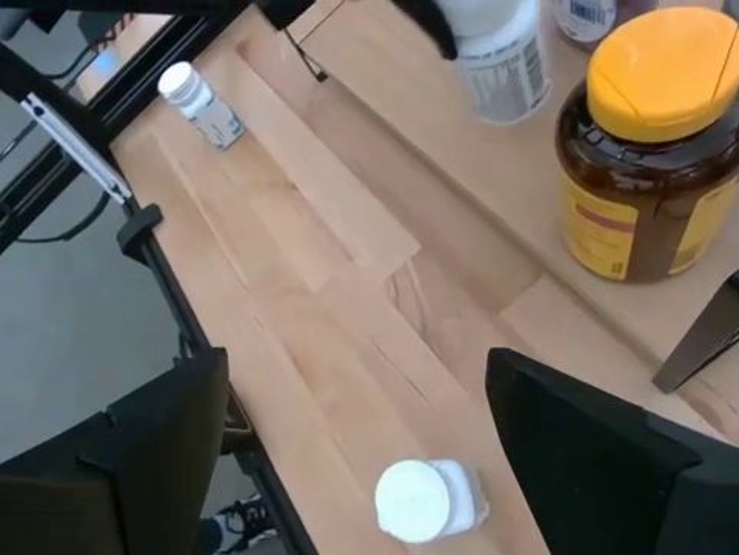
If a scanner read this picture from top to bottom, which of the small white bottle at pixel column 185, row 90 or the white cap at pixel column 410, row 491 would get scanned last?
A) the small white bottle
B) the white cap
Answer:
B
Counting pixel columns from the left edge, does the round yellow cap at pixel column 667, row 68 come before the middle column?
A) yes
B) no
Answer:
B
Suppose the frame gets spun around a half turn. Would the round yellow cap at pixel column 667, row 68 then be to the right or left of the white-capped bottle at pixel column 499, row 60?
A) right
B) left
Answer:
B
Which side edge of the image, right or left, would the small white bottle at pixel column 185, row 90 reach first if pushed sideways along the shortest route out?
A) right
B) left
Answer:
B
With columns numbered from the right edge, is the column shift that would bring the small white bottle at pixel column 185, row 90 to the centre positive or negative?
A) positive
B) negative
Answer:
B
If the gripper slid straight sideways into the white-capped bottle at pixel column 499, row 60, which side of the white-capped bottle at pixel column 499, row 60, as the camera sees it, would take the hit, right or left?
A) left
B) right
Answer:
A
